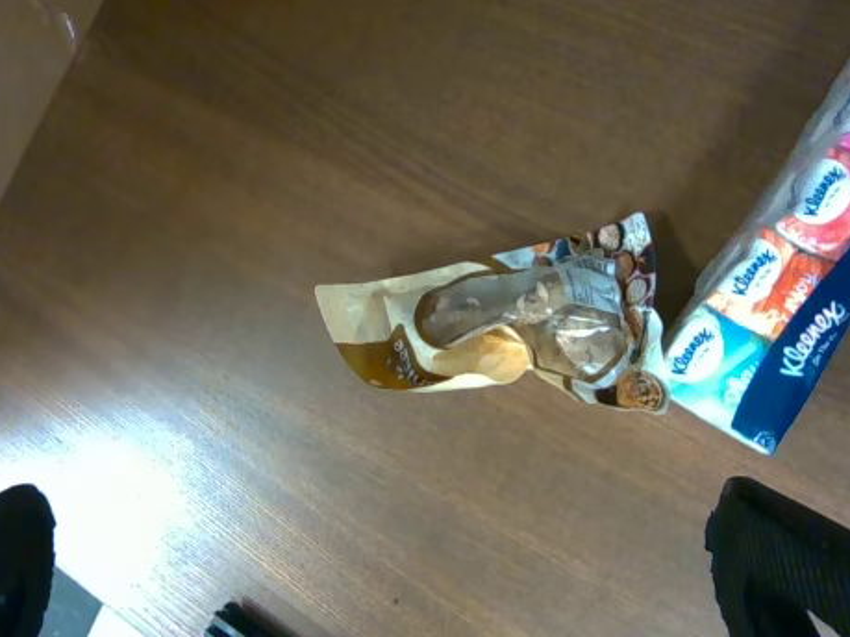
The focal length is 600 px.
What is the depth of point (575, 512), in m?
0.388
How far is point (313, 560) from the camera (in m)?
0.425
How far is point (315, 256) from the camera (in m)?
0.452
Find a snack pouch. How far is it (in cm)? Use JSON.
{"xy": [541, 310], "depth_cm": 36.1}
